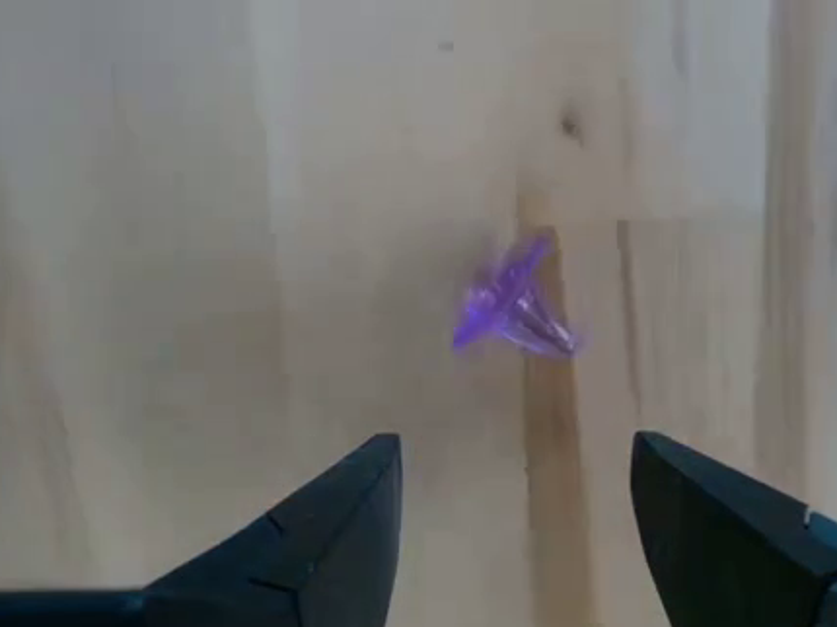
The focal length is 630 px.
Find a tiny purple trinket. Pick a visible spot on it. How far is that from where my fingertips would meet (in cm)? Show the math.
Where the fingertips would meet: at (527, 458), depth ≈ 10.9 cm
Tiny purple trinket: at (503, 308), depth ≈ 11.7 cm
Ahead = object depth - fingertip depth = 11.7 - 10.9 = 0.8 cm
Right of the fingertips ≈ -0.4 cm
Down from the fingertips ≈ -2.6 cm
Straight-line distance = √(ahead² + right² + down²) = √(0.8² + (-0.4)² + (-2.6)²) = 2.7 cm
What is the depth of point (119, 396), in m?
0.12
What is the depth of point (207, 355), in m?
0.12
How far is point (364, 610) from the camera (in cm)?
8.0
